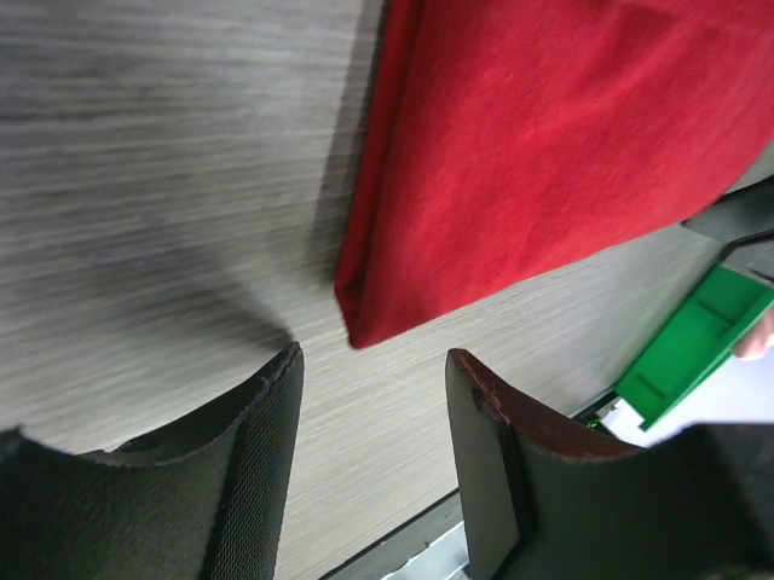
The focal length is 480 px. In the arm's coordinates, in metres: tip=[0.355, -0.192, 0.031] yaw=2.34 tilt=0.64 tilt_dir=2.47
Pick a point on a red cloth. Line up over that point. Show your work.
Red cloth: at (544, 133)
Where the gripper would land: (375, 348)
Error right in the picture ≈ 0.058 m
Error up in the picture ≈ 0.057 m
Picture right, in the arm's axes = (cos(yaw), sin(yaw)) = (cos(2.34), sin(2.34)) = (-0.696, 0.718)
Picture up, in the arm's axes = (-sin(yaw), cos(yaw)) = (-0.718, -0.696)
Move = error right · picture right + error up · picture up = 0.058 · (-0.696, 0.718) + 0.057 · (-0.718, -0.696) = (-0.081, 0.002) m
Goal = tip + move = (0.355, -0.192) + (-0.081, 0.002) = (0.274, -0.190) m
Length of the move = √((-0.081)² + 0.002²) = 0.081 m
Lined up before the move (within 0.02 m)? 0.081 ≥ 0.02, so no
